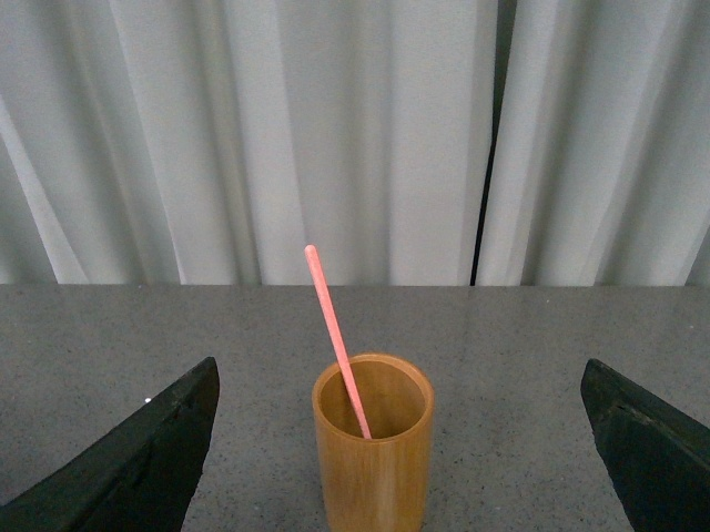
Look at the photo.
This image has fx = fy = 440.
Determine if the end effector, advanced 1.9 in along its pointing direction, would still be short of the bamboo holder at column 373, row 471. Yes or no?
Yes
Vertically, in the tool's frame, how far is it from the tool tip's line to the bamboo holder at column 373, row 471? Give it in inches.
6.9 in down
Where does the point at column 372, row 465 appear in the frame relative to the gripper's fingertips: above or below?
Below
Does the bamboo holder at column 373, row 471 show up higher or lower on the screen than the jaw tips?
Lower
